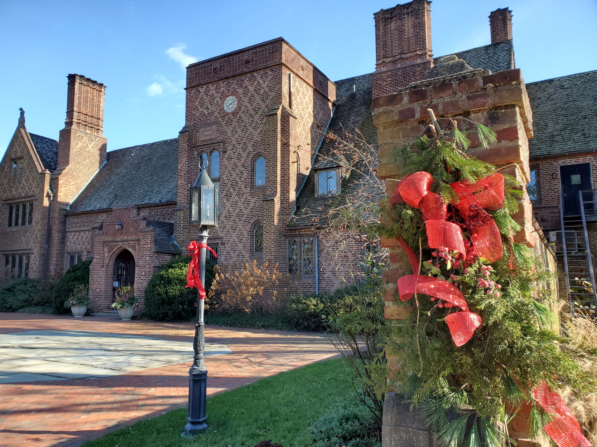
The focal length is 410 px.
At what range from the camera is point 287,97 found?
18.0m

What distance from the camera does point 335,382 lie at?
265 inches

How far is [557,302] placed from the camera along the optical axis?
2.70m

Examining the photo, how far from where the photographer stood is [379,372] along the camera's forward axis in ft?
9.12

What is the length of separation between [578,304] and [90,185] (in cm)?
2675

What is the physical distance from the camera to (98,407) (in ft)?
18.6

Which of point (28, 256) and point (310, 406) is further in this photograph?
point (28, 256)

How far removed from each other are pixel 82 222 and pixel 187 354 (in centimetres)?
1879

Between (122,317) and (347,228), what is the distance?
13.5m

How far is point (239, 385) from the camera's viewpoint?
271 inches

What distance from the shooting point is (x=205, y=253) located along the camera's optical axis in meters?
5.35

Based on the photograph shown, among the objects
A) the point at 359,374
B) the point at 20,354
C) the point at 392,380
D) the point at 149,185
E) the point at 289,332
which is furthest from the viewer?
the point at 149,185

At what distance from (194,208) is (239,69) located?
49.3 feet

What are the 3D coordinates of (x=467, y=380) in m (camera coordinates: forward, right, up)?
(2.06, 0.85, -0.79)

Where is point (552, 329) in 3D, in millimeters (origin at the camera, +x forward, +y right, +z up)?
(2201, 1362, -571)

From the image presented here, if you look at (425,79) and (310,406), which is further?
(310,406)

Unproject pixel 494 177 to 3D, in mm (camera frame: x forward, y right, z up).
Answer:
(2098, 999, 237)

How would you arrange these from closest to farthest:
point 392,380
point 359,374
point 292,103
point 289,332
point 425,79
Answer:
point 392,380 < point 425,79 < point 359,374 < point 289,332 < point 292,103

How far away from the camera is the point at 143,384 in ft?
22.6

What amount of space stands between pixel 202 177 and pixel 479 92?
12.9ft

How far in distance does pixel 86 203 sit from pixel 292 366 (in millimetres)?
21766

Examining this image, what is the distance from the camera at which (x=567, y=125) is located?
15859mm

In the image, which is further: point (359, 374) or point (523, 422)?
point (359, 374)
